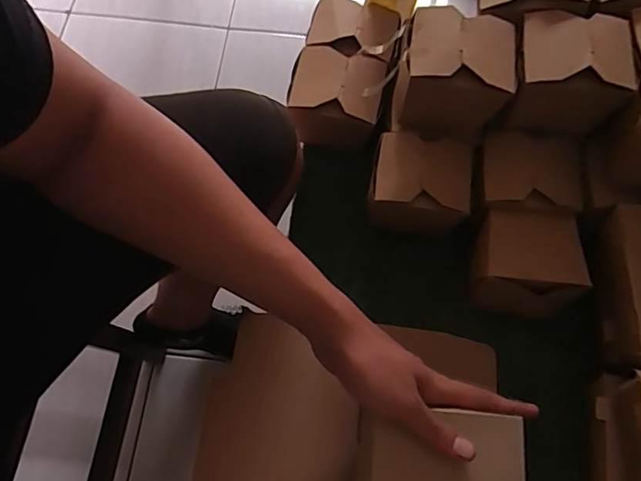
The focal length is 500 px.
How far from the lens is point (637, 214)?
1.582 feet

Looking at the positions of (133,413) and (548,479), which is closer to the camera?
(548,479)

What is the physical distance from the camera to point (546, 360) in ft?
1.73

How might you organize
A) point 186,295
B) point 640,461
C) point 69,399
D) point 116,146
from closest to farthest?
point 116,146 < point 640,461 < point 186,295 < point 69,399

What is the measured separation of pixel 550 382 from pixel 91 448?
0.77 metres

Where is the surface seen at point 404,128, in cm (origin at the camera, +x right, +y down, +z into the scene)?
(8.9, -11.8, 53.4)

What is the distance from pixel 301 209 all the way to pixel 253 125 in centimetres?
13.0

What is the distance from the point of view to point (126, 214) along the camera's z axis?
37.3cm

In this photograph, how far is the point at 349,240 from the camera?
0.58 m

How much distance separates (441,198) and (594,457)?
27.5 cm

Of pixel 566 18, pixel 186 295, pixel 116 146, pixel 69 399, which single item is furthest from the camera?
pixel 69 399

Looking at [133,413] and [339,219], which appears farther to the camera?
[133,413]

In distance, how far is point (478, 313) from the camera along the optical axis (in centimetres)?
55.9

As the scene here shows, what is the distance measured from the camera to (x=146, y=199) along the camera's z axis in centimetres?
36.9

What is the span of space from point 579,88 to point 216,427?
1.551 feet

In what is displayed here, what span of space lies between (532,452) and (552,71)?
0.38 meters

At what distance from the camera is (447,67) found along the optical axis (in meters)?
0.45

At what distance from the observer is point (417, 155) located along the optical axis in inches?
20.19

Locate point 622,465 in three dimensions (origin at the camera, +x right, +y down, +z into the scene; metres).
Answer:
(0.265, 0.198, 0.435)

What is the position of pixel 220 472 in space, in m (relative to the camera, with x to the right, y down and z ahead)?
(-0.097, 0.224, 0.471)

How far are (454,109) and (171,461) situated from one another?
0.77 meters

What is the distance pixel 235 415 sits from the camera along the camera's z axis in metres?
0.50

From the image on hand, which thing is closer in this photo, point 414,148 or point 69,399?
point 414,148
